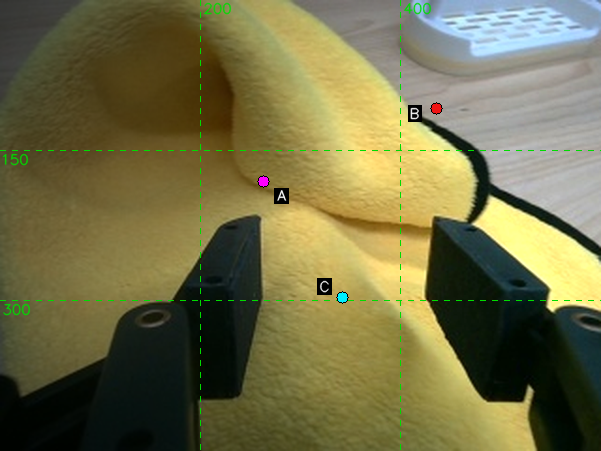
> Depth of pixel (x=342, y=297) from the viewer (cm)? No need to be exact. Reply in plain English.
It's roughly 11 centimeters from the lens.
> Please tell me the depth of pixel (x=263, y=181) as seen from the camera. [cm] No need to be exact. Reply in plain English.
That's 15 centimeters.
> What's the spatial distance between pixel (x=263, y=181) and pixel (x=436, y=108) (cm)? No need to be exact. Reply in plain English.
About 14 centimeters, straight-line.
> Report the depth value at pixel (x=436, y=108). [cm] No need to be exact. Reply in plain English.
24 centimeters or so.
